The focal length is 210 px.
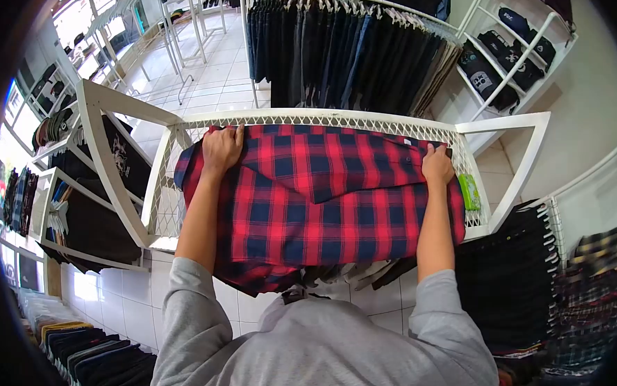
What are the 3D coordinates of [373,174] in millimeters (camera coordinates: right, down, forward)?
(145, -42, 461)

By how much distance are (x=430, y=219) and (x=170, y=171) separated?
655 millimetres

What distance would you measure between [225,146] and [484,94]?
5.125 feet

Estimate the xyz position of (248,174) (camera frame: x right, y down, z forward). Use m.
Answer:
(-0.135, -0.040, 0.466)

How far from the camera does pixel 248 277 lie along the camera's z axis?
16.74 inches

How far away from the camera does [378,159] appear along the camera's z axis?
0.493m

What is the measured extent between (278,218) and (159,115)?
46.2 cm

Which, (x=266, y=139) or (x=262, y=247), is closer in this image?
(x=262, y=247)

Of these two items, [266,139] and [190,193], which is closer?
[190,193]

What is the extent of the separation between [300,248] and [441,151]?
0.428m

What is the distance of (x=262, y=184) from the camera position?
1.532 ft

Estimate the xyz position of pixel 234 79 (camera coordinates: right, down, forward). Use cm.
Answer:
(-90.1, -133.1, 217.8)

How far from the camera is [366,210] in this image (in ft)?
1.526

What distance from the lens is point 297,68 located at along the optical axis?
1.275 meters

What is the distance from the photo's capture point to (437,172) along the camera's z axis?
0.450 metres

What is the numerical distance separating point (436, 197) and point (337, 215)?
0.781ft

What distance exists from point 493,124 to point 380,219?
47.6 cm

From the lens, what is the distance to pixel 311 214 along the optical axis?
0.447 m

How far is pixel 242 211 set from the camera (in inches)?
17.23

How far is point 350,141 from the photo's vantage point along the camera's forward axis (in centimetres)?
50.4
